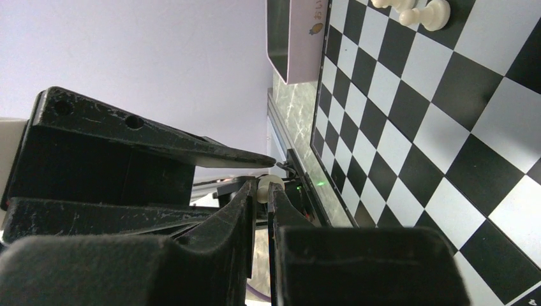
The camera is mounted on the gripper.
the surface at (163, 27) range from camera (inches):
21.0
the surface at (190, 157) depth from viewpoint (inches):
6.6
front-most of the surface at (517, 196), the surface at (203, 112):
surface at (517, 196)
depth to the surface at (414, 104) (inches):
7.1
